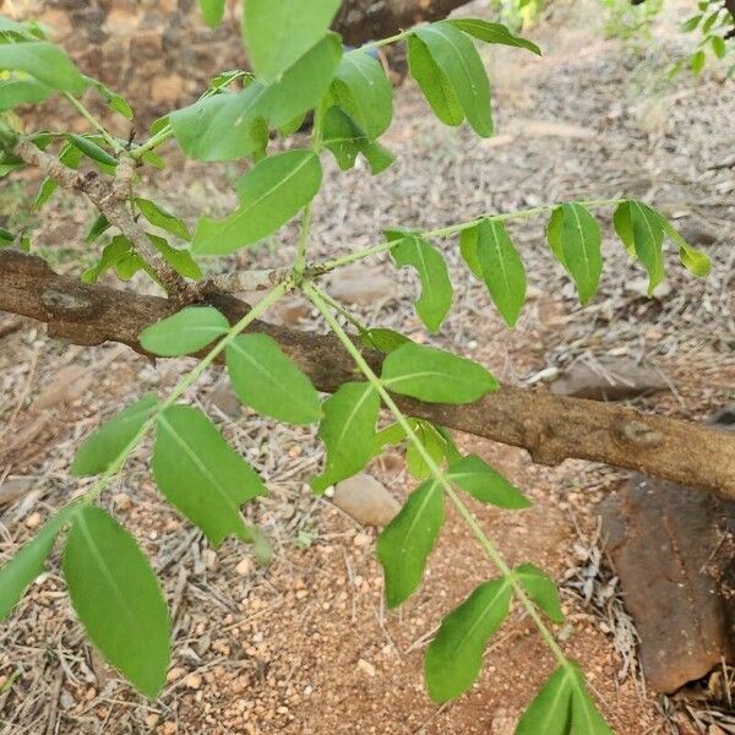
How wide is the green leaf at 119,599 where the fingers would close on it? About 2.5 cm
Figure out the length of the green leaf at 119,599. About 5.8 cm
Pick the nearer of the green stem at 436,472 and the green leaf at 119,599. The green leaf
Please estimate how far the green leaf at 119,599 lies from the green stem at 436,472. About 11.2 cm
